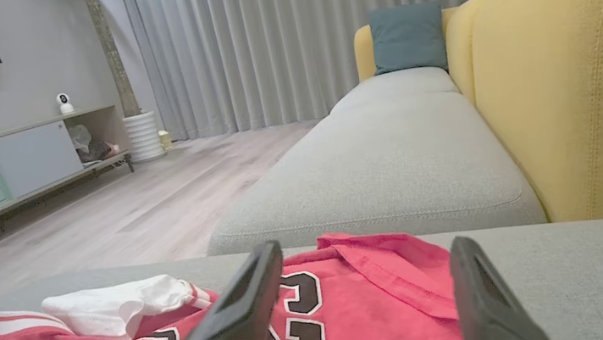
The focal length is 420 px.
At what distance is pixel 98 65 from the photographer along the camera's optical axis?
3.627 m

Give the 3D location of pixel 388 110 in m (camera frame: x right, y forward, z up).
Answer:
(0.263, 1.265, 0.178)

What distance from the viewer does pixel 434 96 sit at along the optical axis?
144.4 cm

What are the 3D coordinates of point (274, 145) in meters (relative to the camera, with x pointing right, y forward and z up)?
(-0.187, 3.151, 0.172)

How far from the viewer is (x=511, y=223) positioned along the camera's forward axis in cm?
56.5

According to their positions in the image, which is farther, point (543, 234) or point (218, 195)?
point (218, 195)

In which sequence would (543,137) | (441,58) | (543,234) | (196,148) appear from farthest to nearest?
(196,148)
(441,58)
(543,137)
(543,234)

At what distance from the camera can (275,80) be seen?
393.4 cm

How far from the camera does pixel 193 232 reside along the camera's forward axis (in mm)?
1749

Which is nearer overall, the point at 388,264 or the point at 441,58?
the point at 388,264

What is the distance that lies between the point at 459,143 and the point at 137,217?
1.737 metres

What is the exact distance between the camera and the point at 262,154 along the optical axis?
9.647 feet

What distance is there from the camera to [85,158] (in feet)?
9.850

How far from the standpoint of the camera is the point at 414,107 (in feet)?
4.079

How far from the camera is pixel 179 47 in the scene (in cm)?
408.1

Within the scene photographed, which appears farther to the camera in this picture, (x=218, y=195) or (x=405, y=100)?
(x=218, y=195)

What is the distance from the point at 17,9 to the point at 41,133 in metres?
0.997

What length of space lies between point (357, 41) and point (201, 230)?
1.762 m

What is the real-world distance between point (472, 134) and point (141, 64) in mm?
3841

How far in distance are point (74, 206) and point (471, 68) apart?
92.70 inches

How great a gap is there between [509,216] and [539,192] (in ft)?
0.359

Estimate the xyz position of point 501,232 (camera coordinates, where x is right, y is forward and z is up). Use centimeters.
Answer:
(21.0, 41.2, -6.5)

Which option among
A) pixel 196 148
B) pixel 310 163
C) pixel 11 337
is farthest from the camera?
pixel 196 148
